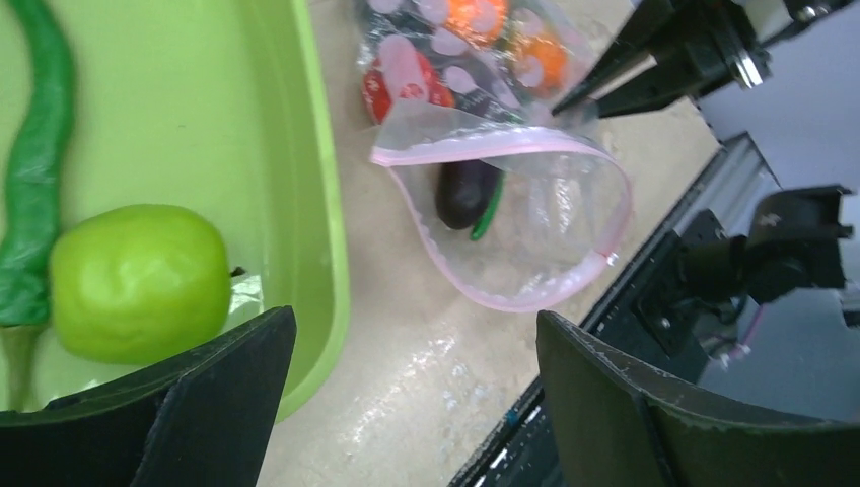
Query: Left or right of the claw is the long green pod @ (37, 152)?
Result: That's left.
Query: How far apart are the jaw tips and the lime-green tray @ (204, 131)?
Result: 8.9 in, roughly.
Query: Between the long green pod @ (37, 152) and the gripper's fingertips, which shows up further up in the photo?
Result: The long green pod @ (37, 152) is further up in the photo.
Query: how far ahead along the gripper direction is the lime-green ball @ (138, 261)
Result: It's 1.8 in.
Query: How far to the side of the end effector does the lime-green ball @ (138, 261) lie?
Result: Should be 5.1 in to the left.
